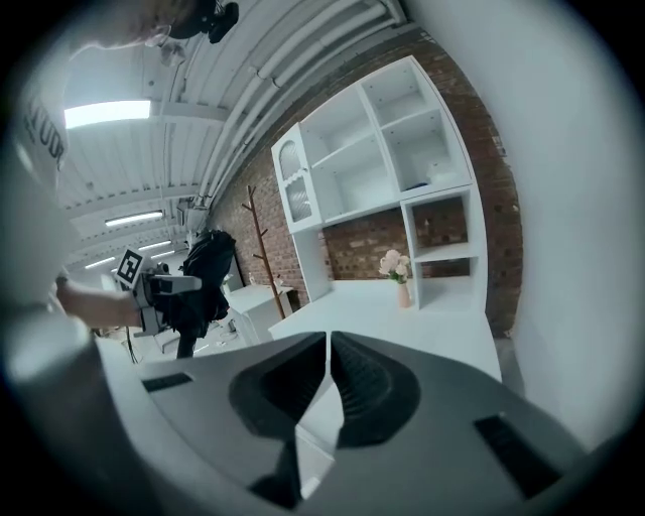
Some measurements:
pixel (198, 307) depth ... 0.208 m
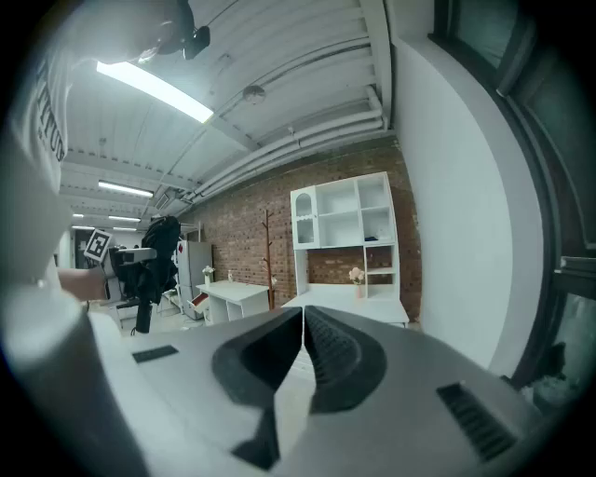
pixel (221, 235) depth ... 2.607 m
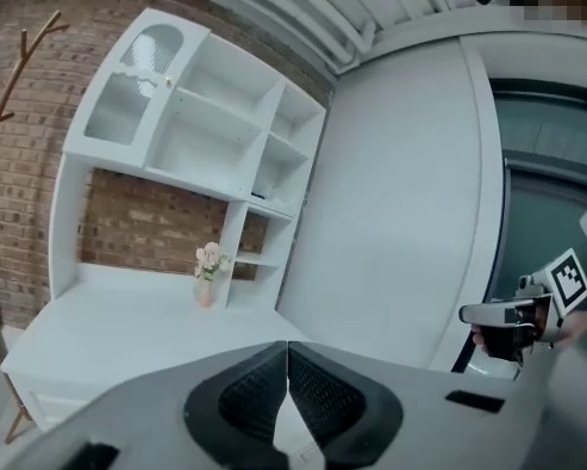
pixel (316, 243) depth ... 1.225 m
